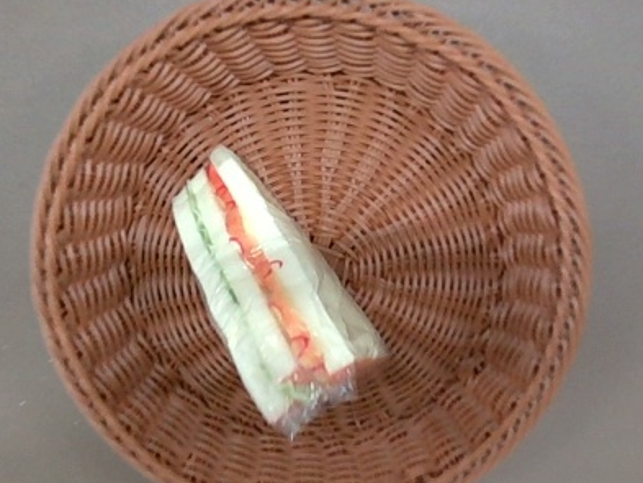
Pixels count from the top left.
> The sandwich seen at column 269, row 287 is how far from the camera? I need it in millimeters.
290 mm
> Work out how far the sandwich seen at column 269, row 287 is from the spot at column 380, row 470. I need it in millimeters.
151 mm
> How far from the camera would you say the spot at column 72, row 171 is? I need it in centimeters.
33.0 cm
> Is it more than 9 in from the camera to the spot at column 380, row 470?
yes
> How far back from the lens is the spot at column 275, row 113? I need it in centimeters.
36.2 cm
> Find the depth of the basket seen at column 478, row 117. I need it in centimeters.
33.1 cm
